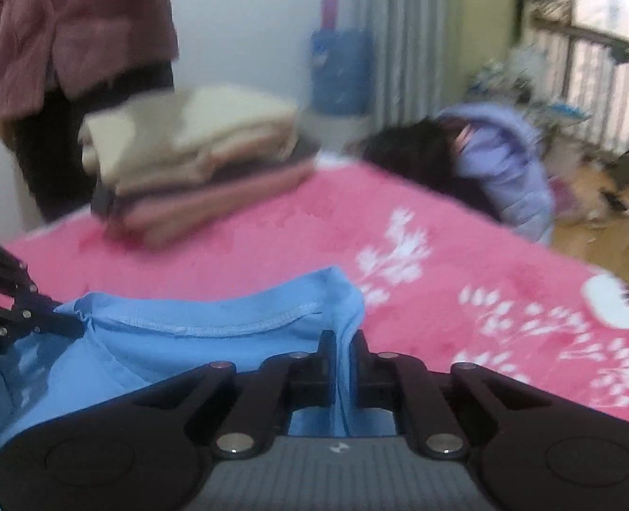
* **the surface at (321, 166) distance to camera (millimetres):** 587
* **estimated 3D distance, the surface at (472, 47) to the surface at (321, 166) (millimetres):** 1192
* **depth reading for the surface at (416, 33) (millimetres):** 1160
